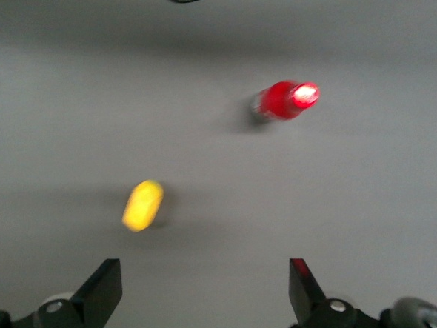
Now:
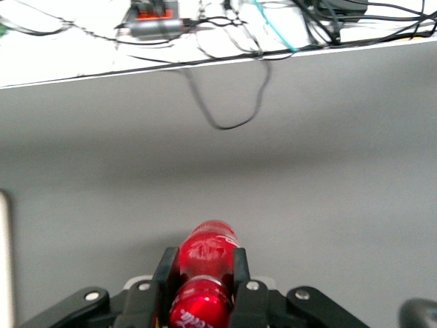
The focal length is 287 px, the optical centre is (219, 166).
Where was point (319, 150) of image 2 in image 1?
[273, 46]
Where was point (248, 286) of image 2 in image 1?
on the gripper
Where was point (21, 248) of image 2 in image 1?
out of view
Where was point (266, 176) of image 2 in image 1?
[213, 64]
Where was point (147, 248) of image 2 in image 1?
[77, 121]
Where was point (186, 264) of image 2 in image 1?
moved
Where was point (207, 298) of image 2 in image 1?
moved
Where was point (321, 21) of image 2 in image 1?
out of view
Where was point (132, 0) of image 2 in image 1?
out of view
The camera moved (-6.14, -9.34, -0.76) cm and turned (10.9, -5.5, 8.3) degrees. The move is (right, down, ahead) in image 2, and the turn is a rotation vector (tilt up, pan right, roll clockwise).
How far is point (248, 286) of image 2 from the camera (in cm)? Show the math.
Match in image 1: it moves with the camera, so can't triangulate
Depth by eye ~ 10.8 cm
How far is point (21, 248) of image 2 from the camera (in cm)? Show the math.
Match in image 1: out of view, so can't triangulate
Depth by eye ~ 48.9 cm
